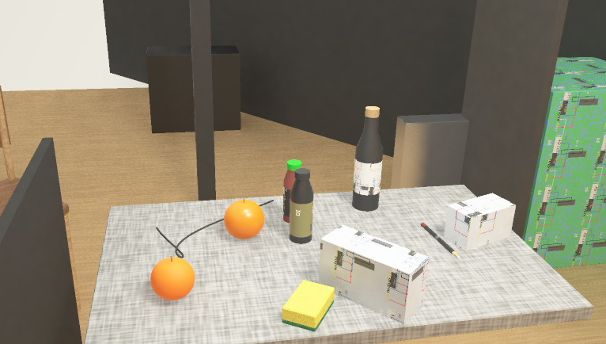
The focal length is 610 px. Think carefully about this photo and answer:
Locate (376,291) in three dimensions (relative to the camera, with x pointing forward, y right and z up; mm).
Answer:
(1001, 122, -196)

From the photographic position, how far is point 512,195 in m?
2.442

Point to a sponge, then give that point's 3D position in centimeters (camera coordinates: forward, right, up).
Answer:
[308, 305], at (97.8, 0.8, -21.5)

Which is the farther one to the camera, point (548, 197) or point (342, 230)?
point (548, 197)

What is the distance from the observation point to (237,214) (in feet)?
3.908

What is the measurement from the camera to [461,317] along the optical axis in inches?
39.78

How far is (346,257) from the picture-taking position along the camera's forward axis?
1.020 meters

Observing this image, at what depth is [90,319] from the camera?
97.9cm

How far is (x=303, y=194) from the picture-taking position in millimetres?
1178

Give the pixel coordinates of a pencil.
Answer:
(439, 239)

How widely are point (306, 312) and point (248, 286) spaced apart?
0.513 feet

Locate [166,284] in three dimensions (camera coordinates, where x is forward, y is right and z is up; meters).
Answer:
(0.995, -0.223, -0.183)

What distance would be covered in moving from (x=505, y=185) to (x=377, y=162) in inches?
52.99

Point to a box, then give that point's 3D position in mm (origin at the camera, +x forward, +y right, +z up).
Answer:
[373, 273], at (994, 116, -165)

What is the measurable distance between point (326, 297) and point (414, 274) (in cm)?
14.9

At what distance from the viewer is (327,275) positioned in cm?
105.9

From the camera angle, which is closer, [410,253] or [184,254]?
[410,253]

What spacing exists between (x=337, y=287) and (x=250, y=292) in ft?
0.498

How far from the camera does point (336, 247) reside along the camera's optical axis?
40.45 inches

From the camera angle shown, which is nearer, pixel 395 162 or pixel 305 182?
pixel 305 182
